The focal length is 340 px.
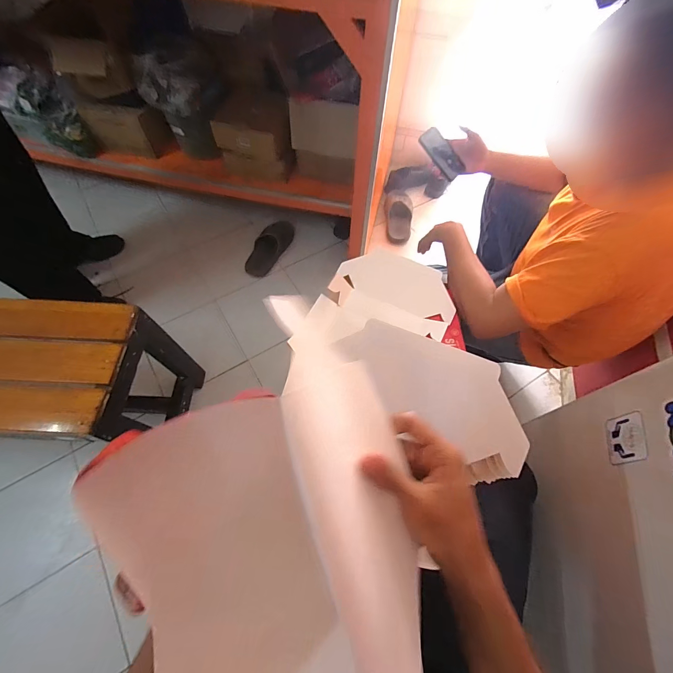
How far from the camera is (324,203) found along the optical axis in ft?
4.140

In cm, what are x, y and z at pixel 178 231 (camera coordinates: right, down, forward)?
(-62.1, -41.2, 133.4)

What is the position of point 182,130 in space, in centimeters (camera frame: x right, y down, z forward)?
(-53.6, -71.7, 118.3)

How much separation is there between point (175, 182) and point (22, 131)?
0.462m

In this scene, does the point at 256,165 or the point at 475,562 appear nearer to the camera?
the point at 475,562

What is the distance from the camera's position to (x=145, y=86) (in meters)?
1.055

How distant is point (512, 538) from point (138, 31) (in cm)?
146.3

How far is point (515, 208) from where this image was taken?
1.002 m

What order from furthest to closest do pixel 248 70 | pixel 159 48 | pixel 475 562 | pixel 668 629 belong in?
pixel 248 70 → pixel 159 48 → pixel 668 629 → pixel 475 562

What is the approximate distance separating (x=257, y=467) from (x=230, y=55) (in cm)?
135.0

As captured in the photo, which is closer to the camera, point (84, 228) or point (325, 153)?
point (325, 153)

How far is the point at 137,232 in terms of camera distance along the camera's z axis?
1.317 metres

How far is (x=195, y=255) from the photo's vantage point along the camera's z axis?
1.308m

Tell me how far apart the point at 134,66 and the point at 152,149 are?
0.856 feet

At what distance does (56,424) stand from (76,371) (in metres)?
0.195

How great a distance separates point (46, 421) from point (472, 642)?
1009 millimetres

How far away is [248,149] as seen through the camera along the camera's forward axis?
114.5 centimetres

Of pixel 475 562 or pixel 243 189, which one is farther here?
pixel 243 189

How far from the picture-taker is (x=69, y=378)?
77.1 centimetres

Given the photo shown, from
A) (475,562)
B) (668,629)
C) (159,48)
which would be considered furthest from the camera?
(159,48)

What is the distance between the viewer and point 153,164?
127.1 cm

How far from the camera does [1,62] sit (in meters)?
1.074

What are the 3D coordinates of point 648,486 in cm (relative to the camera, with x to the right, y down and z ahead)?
(41.8, 20.2, 45.6)
